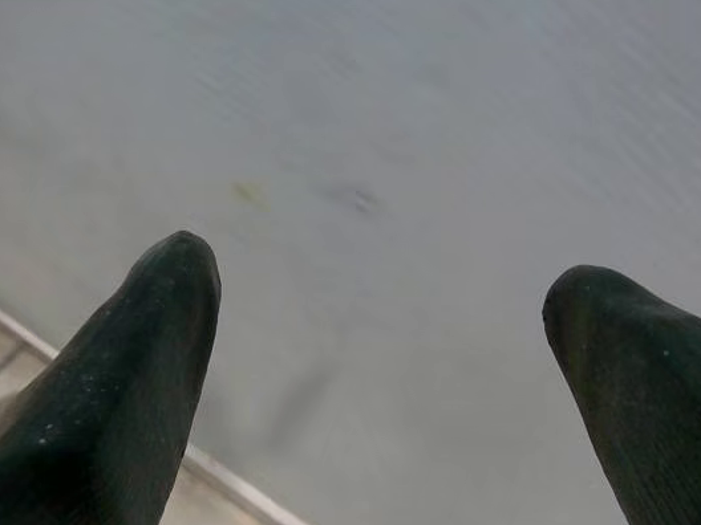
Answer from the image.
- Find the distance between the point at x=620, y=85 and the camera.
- about 5.8 in
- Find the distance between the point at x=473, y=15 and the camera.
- about 6.2 in
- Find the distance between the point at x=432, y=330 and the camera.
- about 9.8 in
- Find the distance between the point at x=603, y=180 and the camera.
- about 6.6 in
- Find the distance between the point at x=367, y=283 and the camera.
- about 10.2 in
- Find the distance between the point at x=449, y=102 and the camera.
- about 7.0 in
